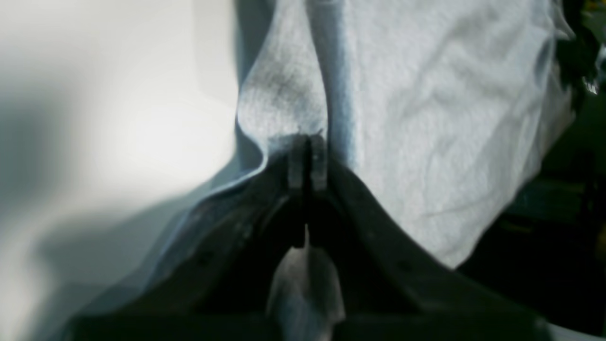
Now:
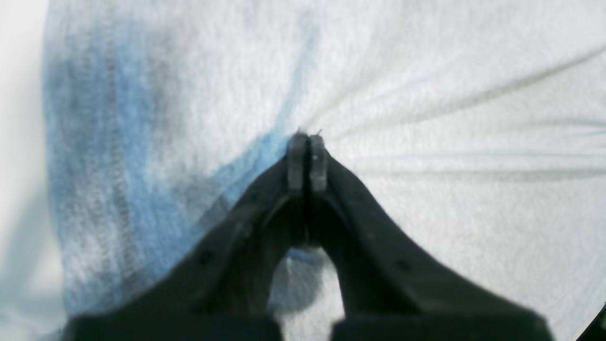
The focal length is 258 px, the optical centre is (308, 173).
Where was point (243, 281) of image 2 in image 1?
on the gripper
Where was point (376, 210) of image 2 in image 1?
on the gripper
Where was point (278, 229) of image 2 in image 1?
on the gripper
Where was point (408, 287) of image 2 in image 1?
on the gripper
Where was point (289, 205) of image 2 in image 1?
on the gripper
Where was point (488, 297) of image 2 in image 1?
on the gripper
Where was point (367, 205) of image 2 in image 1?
on the gripper
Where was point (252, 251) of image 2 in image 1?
on the gripper
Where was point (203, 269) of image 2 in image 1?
on the gripper
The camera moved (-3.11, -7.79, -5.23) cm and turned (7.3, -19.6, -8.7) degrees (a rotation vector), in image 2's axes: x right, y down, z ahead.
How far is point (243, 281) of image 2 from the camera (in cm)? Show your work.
In image 1: it moves with the camera, so can't triangulate
Depth by eye: about 8.2 cm
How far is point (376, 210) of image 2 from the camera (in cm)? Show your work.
In image 1: it moves with the camera, so can't triangulate
Depth by eye: about 9.4 cm
